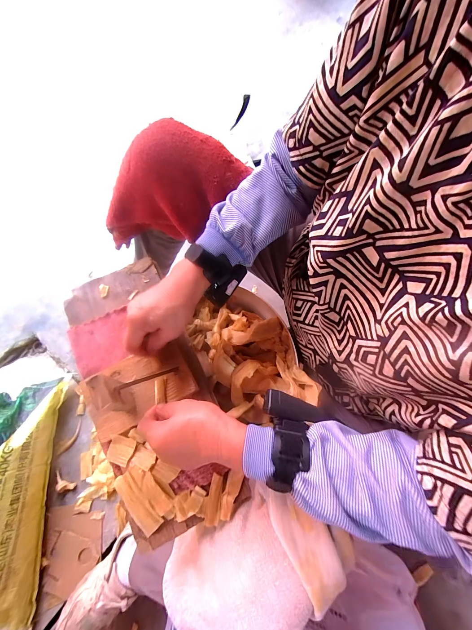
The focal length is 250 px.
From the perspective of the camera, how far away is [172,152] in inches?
13.09

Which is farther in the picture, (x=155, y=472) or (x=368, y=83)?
(x=155, y=472)

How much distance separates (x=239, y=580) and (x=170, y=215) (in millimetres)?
461

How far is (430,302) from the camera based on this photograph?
7.58 inches

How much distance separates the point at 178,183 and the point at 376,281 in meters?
0.286

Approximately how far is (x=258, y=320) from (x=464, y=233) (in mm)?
334

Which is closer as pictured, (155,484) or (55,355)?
(155,484)

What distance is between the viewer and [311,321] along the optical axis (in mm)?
348

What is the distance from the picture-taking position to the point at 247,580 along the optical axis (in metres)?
0.267

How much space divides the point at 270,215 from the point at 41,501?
0.739 metres

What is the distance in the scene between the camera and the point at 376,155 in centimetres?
18.8

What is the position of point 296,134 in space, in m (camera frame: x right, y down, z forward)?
(0.060, -0.180, 0.249)

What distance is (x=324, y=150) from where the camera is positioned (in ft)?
0.785

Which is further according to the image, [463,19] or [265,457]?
[265,457]

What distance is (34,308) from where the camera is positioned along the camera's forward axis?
2.384ft

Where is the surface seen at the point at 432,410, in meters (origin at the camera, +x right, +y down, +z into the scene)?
(0.174, 0.085, 0.222)

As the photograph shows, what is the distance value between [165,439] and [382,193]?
0.304 meters

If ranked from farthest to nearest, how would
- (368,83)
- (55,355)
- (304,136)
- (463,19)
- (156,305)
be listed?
(55,355), (156,305), (304,136), (368,83), (463,19)

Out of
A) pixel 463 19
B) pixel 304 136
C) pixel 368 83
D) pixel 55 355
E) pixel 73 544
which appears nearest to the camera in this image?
pixel 463 19

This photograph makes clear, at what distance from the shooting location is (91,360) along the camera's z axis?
37.2cm

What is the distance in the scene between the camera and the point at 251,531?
0.301 meters

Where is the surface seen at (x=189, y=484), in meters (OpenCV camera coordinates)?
(-0.061, 0.223, 0.329)

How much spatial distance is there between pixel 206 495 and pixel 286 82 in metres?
1.704
